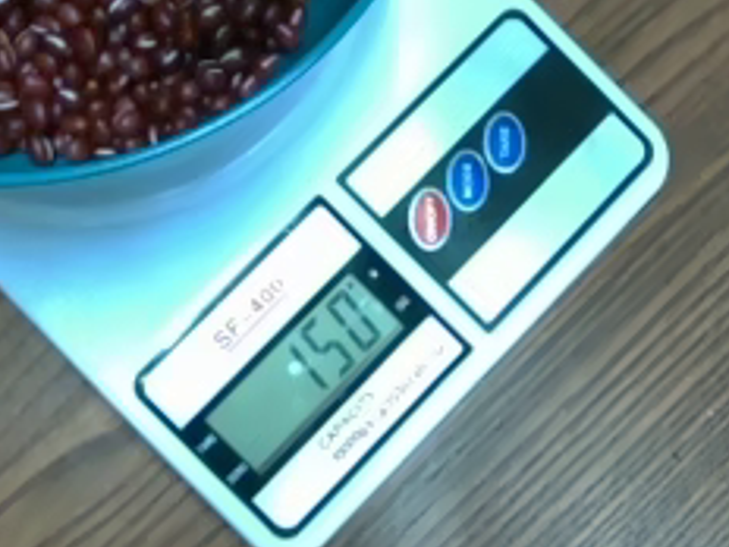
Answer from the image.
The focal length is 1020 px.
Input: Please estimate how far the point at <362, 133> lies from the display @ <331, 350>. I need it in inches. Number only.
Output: 2.2
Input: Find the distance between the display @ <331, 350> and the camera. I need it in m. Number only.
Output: 0.259
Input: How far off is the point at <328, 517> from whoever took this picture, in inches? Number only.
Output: 10.1
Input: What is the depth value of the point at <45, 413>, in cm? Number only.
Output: 26.9
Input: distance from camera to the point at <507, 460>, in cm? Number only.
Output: 27.6
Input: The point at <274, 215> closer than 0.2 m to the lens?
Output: No.
